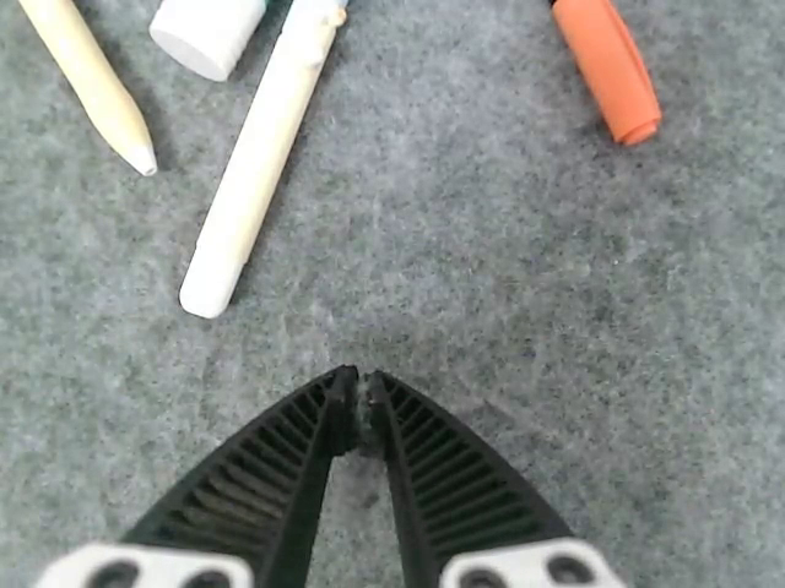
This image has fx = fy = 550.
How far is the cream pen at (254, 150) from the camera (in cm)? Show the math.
True size ≈ 1.3 cm
Edges: (236, 143), (285, 163)
Size in pixels = √((285 − 236)² + (163 − 143)²) = 53 px
Distance from the camera = focal length × true size / size in pixels = 550 × 1.3 / 53 = 13.5 cm
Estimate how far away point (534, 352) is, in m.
0.140
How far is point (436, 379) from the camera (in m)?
0.138
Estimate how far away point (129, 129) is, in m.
0.136
